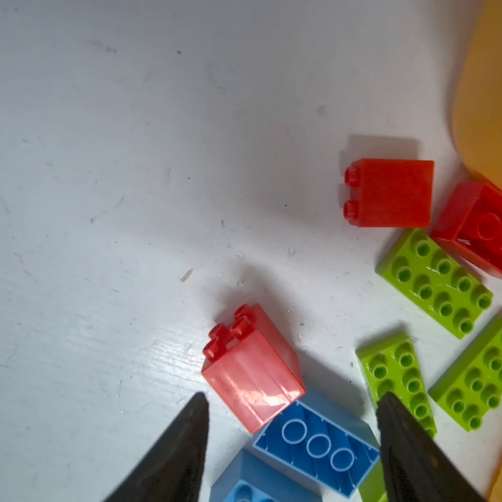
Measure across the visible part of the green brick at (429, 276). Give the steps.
Actual span ~ 6.4 cm
Edges: (393, 247), (478, 315)
Span in pixels = sqrt((478 - 393)**2 + (315 - 247)**2) = 109 px
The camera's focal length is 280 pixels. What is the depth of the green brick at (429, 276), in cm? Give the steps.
Depth = focal length * actual span / span in pixels = 280 * 6.4 / 109 = 16.4 cm
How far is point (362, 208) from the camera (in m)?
0.141
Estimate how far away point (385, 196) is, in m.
0.142
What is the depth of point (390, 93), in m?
0.149
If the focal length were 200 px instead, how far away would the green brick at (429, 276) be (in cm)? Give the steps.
Depth = focal length * actual span / span in pixels = 200 * 6.4 / 109 = 11.7 cm
